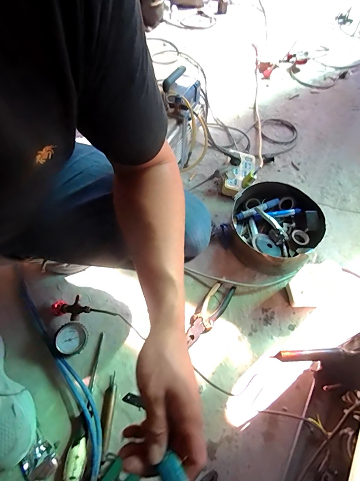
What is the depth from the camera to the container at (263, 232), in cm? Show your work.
Edge pixels: (228, 229), (326, 229)
Physical span parallel to the image plane ≈ 26.5 cm
Span in pixels = 326 - 228 = 98 px
Focal length ≈ 270 px
Distance = focal length × physical span / span in pixels = 270 × 26.5 / 98 = 73.0 cm
